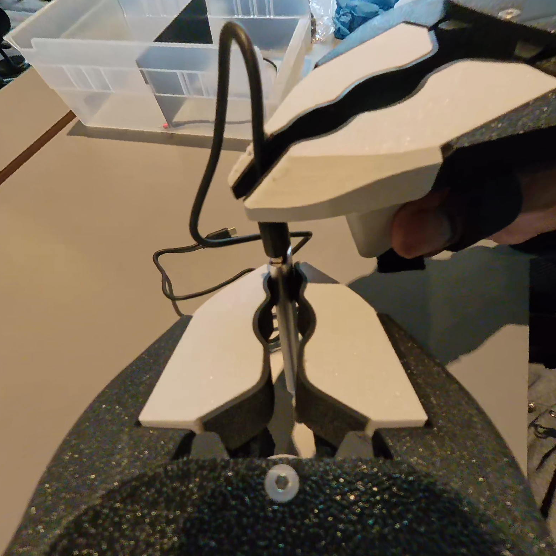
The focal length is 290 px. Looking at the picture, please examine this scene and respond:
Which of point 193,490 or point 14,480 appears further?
point 14,480

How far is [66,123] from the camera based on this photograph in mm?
422

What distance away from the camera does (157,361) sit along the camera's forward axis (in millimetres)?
76

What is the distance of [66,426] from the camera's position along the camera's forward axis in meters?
0.216

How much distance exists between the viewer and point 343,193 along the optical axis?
0.267 ft

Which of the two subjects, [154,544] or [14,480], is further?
[14,480]

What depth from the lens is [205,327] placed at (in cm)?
8.8

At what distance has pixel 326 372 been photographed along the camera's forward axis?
0.237 ft

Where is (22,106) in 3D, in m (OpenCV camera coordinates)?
(-0.382, -0.253, 0.453)

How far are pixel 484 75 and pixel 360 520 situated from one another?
0.383ft

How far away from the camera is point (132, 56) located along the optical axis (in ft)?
1.011

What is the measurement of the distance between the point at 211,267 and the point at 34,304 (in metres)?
0.169

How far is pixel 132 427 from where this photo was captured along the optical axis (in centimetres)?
6.1

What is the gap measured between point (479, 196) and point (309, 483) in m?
0.097

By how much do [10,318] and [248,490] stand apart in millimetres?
328

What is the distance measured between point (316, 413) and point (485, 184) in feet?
0.283

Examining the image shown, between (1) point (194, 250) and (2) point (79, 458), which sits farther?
(1) point (194, 250)

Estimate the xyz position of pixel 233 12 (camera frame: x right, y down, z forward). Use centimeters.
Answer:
(-6.2, -37.2, 42.5)

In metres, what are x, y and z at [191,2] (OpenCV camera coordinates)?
(-0.110, -0.351, 0.389)

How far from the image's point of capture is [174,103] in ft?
1.145
